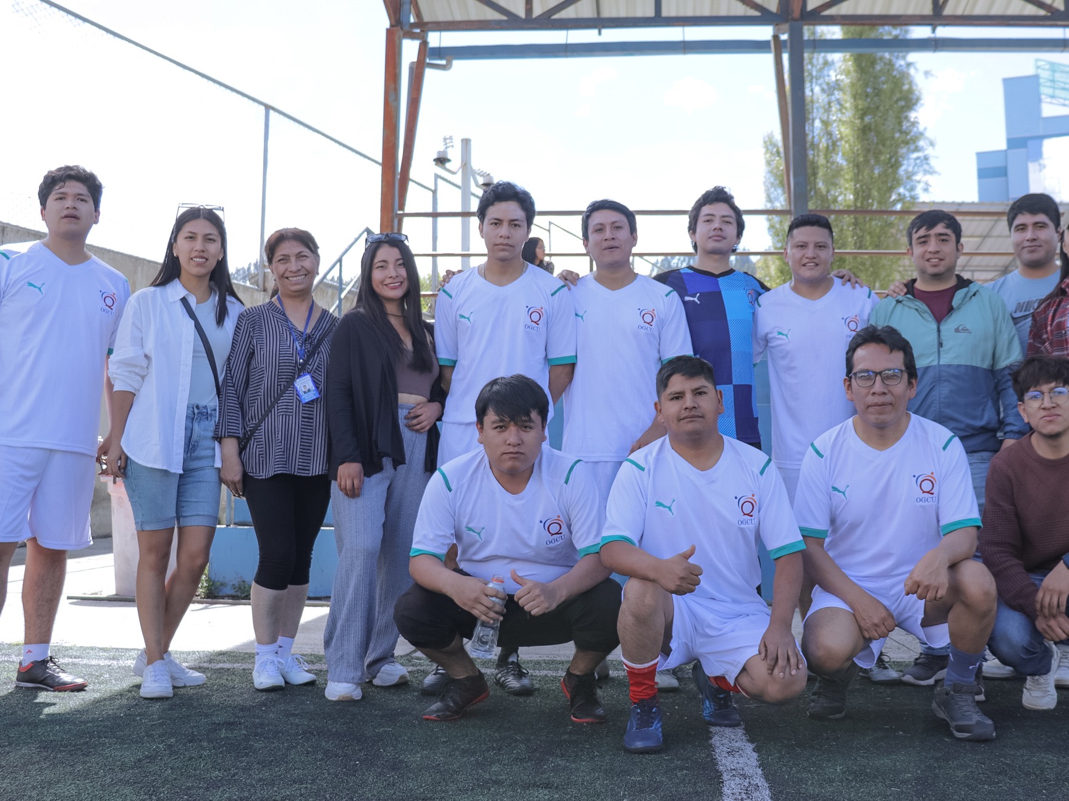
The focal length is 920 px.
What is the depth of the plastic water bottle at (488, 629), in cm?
293.6
